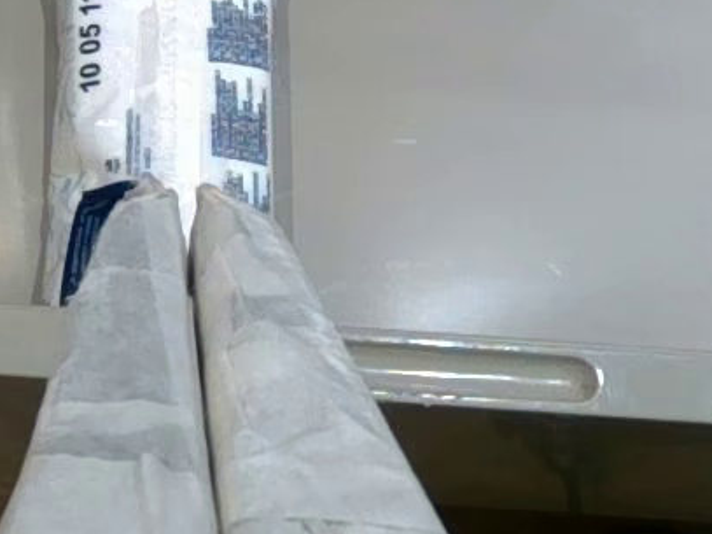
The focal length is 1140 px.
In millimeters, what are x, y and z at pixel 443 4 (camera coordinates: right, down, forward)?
(40, -132, 601)

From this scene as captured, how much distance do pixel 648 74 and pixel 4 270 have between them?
33.3cm

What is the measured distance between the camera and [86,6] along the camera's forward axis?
0.513 meters

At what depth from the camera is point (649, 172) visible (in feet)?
1.961

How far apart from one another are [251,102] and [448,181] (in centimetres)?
11.0

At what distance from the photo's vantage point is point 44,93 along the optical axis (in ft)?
1.760

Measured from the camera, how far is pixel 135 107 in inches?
19.56

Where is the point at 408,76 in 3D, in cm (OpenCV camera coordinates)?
(2.3, -9.4, 58.5)

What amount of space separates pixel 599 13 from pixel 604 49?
0.067 feet

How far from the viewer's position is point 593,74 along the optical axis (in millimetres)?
607

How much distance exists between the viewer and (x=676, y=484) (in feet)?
1.437

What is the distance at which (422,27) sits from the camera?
59.5 centimetres

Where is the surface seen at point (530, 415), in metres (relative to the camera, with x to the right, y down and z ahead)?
(0.045, 0.040, 0.325)

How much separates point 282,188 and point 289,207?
11 mm

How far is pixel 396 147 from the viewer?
1.874 ft

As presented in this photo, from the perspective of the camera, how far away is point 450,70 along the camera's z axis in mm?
591
